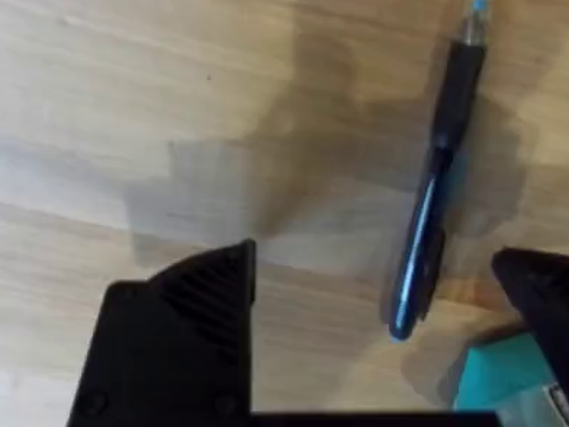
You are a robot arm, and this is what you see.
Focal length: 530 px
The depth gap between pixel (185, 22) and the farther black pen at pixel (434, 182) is 29 mm.
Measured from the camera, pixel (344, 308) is 229 mm away.
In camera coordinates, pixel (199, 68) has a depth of 173 mm.
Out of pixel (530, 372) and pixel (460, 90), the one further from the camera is pixel (530, 372).
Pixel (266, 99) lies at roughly 180 mm from the camera.
